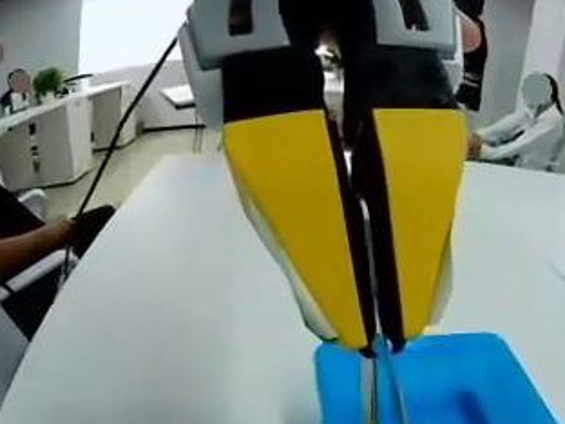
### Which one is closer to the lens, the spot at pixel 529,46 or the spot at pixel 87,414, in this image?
The spot at pixel 87,414

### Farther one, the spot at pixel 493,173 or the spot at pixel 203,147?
The spot at pixel 203,147

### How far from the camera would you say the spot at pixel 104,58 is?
4.20 metres

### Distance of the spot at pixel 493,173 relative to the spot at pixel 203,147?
3.25 metres

